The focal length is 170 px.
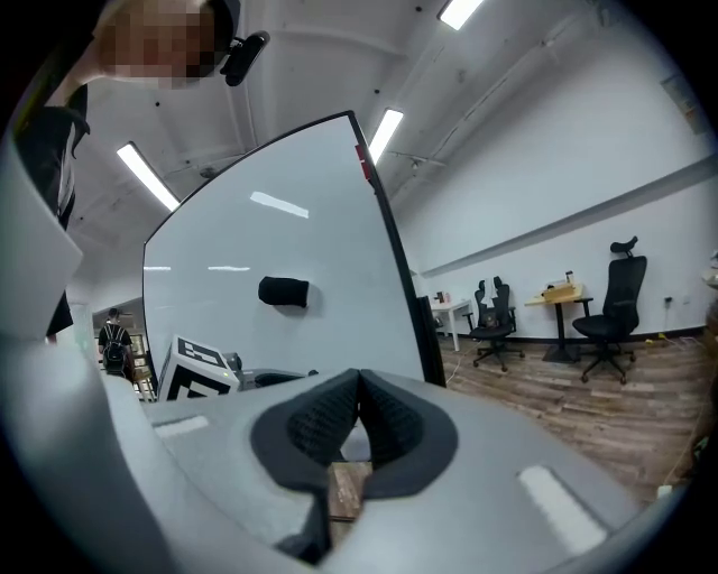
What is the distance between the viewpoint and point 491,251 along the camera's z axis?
206.4cm

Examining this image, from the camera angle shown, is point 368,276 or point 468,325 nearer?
point 368,276

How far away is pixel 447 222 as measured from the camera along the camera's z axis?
261.7 centimetres

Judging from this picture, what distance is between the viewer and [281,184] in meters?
0.38

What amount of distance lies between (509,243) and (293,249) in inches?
103.23

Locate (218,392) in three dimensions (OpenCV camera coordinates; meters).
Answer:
(-0.129, 0.097, 0.110)

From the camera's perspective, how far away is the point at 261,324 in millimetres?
365

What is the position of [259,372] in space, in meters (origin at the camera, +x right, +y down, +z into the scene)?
(-0.149, 0.128, 0.211)

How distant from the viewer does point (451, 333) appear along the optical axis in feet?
9.58

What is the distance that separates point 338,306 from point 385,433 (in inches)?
10.96

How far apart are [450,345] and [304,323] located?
3082 mm

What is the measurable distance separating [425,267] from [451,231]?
2.963 feet

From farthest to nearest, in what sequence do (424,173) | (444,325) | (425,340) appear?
(444,325) > (424,173) > (425,340)

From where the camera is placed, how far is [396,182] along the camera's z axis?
266.3 cm

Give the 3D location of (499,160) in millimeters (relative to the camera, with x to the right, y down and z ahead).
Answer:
(1829, -1653, 1547)

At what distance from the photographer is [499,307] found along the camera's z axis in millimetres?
1854

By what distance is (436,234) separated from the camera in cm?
286.4

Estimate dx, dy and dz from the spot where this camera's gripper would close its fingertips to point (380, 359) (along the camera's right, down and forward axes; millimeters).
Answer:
(47, 96, 219)

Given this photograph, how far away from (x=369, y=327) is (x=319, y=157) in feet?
1.46

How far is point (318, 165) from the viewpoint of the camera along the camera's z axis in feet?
1.23

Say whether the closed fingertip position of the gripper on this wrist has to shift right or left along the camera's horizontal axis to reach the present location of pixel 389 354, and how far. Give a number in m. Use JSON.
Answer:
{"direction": "right", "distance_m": 0.064}

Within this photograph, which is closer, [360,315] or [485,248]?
[360,315]

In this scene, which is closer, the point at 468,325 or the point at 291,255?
the point at 291,255

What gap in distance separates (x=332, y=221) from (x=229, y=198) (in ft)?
1.21

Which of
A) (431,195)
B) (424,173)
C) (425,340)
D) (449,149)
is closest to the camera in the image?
(425,340)

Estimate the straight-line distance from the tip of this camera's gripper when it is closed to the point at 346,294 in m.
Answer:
0.24

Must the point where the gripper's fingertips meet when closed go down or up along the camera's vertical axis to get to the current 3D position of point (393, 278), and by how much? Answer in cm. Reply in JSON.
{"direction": "up", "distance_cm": 6.7}
